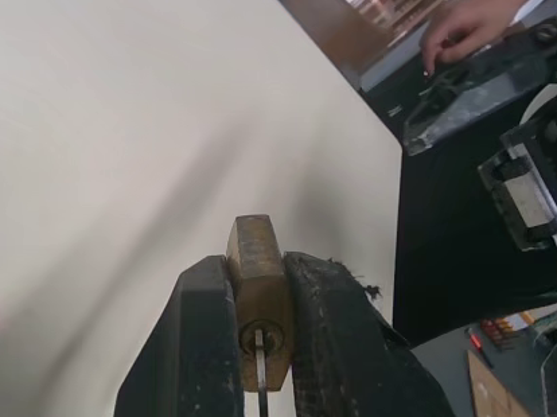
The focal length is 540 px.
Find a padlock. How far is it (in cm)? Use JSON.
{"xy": [258, 289], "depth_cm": 9.0}
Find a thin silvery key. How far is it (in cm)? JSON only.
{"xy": [261, 393], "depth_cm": 8.8}
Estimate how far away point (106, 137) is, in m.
0.23
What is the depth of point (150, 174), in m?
0.24
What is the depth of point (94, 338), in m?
0.17
